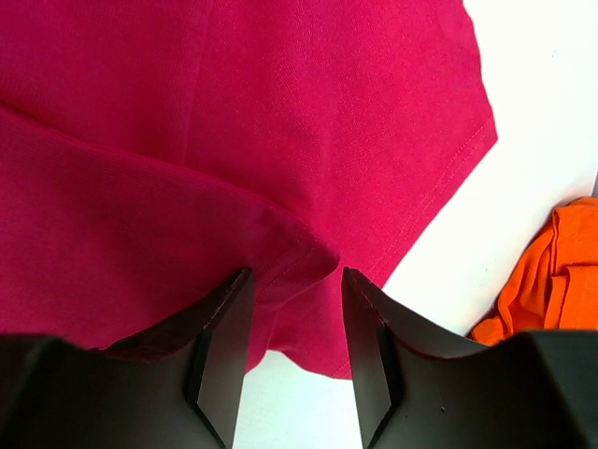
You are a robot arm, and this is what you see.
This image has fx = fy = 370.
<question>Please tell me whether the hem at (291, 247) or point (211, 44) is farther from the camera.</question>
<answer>In this photo, of the hem at (291, 247) and point (211, 44), the more distant one is the hem at (291, 247).</answer>
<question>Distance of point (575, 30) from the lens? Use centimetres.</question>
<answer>From the lens, point (575, 30) is about 20.9 centimetres away.</answer>
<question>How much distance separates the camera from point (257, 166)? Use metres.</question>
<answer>Point (257, 166) lies at roughly 0.123 metres from the camera.</answer>
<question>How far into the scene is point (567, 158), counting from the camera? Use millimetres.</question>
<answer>Looking through the camera, point (567, 158) is about 305 millimetres away.</answer>
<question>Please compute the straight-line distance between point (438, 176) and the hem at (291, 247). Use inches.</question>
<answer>The vector from point (438, 176) to the hem at (291, 247) has a length of 4.1 inches.</answer>
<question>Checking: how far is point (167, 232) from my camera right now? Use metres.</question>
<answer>Point (167, 232) lies at roughly 0.116 metres from the camera.</answer>
